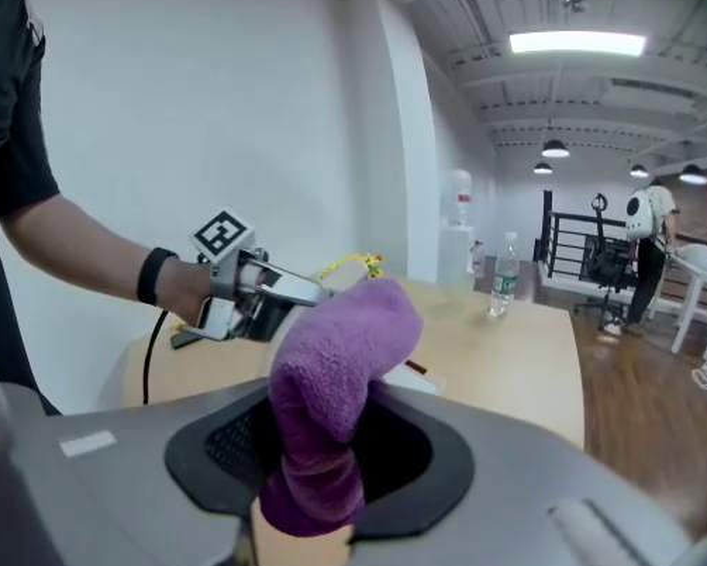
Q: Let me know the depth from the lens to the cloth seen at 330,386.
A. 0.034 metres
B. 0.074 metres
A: B
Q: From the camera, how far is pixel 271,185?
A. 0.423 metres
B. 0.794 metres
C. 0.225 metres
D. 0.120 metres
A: B
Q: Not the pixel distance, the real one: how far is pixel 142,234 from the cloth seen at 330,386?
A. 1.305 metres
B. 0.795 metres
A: B
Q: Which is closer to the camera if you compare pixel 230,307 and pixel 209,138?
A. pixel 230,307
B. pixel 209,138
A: A
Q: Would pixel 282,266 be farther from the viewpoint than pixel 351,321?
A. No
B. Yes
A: B
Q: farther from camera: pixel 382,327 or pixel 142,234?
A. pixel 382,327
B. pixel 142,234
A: B
